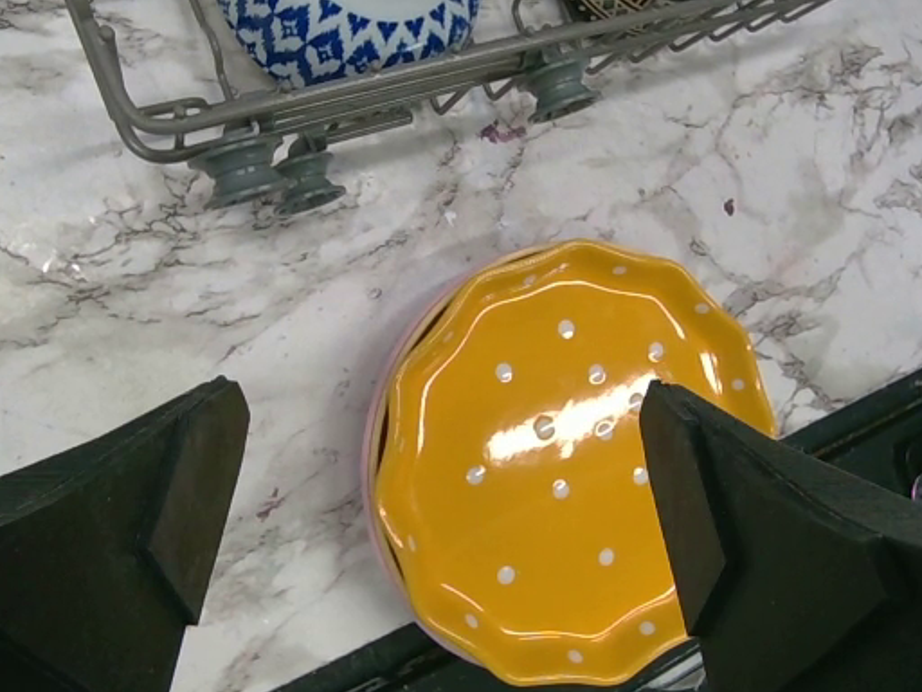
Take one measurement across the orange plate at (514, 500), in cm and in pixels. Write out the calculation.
Physical size ≈ 18.8 cm
Edge pixels: (475, 658), (645, 256)
Apparent size = √((645 - 475)² + (658 - 256)²) = 436 px
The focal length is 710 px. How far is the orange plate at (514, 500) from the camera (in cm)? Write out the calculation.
Depth = focal length · physical size / apparent size = 710 · 18.8 / 436 = 30.6 cm
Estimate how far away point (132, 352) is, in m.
0.282
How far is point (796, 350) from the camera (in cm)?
42.1
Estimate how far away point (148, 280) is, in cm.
28.5
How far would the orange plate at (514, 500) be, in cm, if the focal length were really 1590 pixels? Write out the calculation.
Depth = focal length · physical size / apparent size = 1590 · 18.8 / 436 = 68.6 cm
